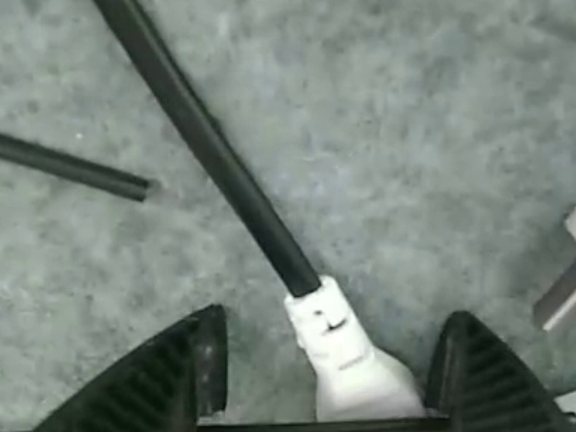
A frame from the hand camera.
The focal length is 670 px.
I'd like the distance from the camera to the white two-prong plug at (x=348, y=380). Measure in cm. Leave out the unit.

11.1

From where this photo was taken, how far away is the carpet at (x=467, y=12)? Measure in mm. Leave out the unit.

96

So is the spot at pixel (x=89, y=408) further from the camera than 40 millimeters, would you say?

yes

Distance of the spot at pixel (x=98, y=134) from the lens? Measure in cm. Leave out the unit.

10.4

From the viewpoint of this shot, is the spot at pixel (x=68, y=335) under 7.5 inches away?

yes

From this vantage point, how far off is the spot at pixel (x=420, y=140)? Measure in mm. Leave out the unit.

104

